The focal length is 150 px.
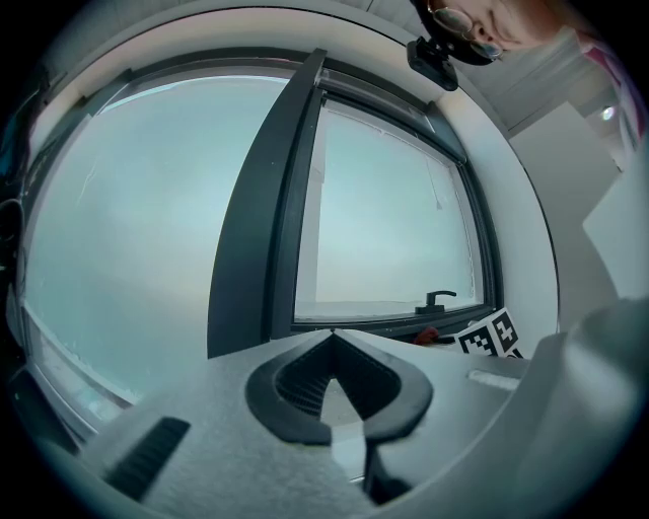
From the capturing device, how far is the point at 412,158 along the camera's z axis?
55.3 cm

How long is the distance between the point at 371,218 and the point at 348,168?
174 millimetres

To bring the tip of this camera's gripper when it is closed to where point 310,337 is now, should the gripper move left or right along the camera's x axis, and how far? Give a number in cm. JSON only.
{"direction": "left", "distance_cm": 1.9}

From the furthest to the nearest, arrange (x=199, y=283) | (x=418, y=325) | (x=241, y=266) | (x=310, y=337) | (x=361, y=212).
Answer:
(x=361, y=212)
(x=418, y=325)
(x=199, y=283)
(x=241, y=266)
(x=310, y=337)

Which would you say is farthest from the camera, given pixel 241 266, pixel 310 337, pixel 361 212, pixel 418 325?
pixel 361 212

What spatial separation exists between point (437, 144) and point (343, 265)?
74.3 centimetres

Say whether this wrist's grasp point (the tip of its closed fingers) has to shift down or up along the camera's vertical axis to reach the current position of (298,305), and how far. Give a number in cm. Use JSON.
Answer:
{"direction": "down", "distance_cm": 4.7}

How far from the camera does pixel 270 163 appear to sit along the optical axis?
9.32 inches

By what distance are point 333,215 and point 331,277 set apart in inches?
6.17

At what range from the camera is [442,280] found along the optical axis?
0.461m

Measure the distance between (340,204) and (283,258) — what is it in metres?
0.235

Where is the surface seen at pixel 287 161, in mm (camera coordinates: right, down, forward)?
(-74, -180, 251)

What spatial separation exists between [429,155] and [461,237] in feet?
1.462

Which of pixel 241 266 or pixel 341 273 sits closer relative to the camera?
pixel 241 266

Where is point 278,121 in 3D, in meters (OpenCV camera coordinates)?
(-0.108, -0.303, 0.261)

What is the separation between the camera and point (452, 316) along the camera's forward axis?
0.364 meters

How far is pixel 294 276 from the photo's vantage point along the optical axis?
0.243 metres

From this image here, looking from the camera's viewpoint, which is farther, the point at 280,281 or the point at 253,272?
the point at 280,281

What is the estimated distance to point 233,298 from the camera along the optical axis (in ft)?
0.608

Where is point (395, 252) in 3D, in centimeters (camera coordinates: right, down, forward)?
(19.6, -1.6, 41.7)

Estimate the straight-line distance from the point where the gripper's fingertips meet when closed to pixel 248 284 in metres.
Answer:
0.144

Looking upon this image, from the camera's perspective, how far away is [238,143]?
297 millimetres

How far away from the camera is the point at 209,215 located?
25.9 centimetres

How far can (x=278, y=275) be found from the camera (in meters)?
0.235

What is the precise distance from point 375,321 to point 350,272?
0.128 meters

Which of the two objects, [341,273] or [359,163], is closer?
[341,273]

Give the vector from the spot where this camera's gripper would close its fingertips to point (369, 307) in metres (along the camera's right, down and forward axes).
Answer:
(0.096, 0.068, 0.251)
